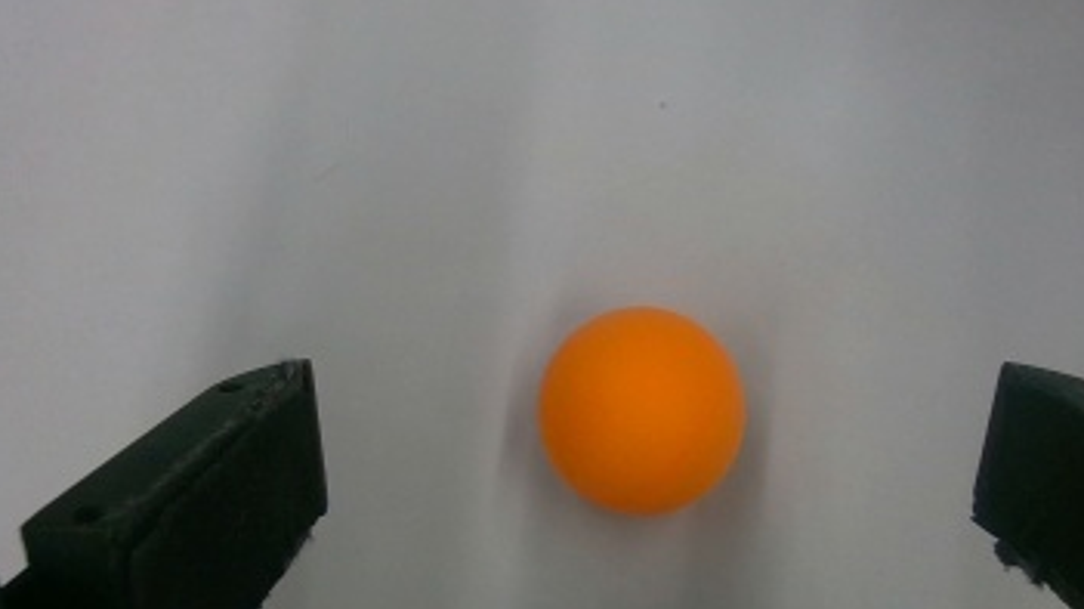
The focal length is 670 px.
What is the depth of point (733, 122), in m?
0.165
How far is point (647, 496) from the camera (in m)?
0.121
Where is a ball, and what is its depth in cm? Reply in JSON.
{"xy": [643, 412], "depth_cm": 11.6}
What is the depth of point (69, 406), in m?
0.168
